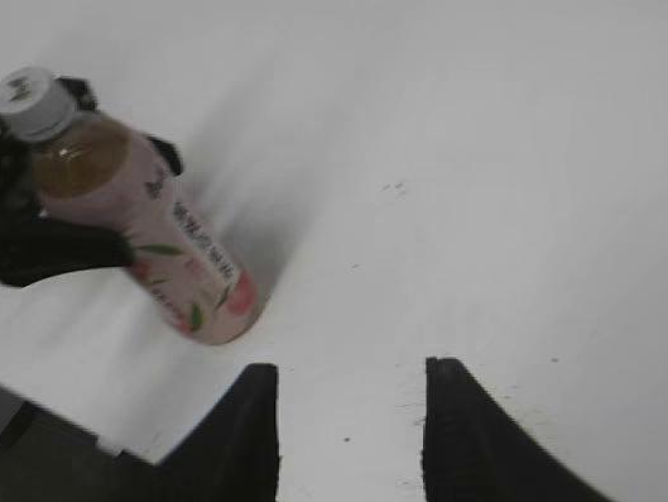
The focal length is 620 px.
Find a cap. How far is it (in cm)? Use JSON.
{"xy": [29, 103], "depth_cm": 28.0}
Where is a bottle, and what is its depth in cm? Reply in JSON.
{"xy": [172, 235], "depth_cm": 35.6}
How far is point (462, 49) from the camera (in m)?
0.566
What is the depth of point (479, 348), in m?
0.409
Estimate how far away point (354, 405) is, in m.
0.403
